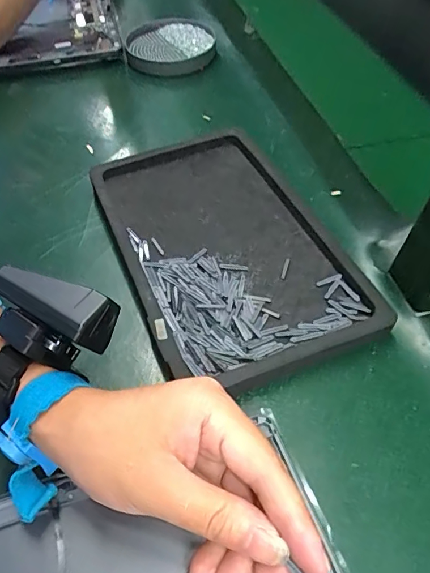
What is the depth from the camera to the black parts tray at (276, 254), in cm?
35.7
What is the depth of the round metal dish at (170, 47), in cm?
55.9
